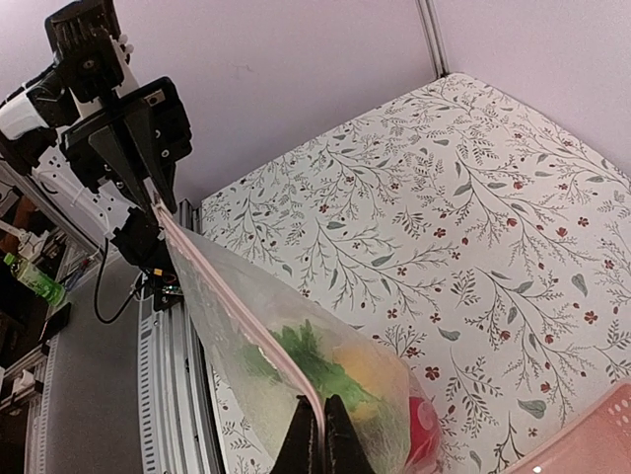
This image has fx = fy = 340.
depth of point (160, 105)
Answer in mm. roughly 230 millimeters
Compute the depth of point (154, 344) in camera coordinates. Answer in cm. roughly 52.2 centimeters
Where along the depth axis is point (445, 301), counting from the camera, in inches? roughly 15.2 inches
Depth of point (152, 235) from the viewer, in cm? roughly 55.4 centimeters
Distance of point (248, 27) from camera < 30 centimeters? no
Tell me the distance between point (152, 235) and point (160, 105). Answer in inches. roughly 15.0 inches
